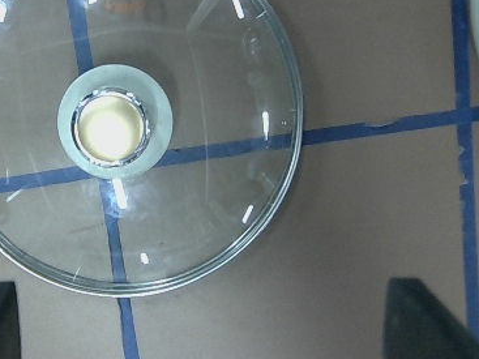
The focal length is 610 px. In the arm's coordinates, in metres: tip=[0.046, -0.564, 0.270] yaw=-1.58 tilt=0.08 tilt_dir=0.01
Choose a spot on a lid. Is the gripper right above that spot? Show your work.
Lid: at (122, 97)
Going straight down, the gripper lands at: (183, 159)
Offset right in the image: about -0.034 m
Offset up in the image: about 0.045 m
Image right, in the arm's axes = (cos(yaw), sin(yaw)) = (cos(-1.58), sin(-1.58)) = (-0.009, -1.000)
Image up, in the arm's axes = (-sin(yaw), cos(yaw)) = (1.000, -0.009)
Move = offset right * image right + offset up * image up = -0.034 * (-0.009, -1.000) + 0.045 * (1.000, -0.009) = (0.045, 0.034) m
Goal = tip + move = (0.046, -0.564) + (0.045, 0.034) = (0.091, -0.530) m
Length of the move = sqrt(0.045^2 + 0.034^2) = 0.056 m
Lined up (within 0.02 m)? 0.056 >= 0.02, so no
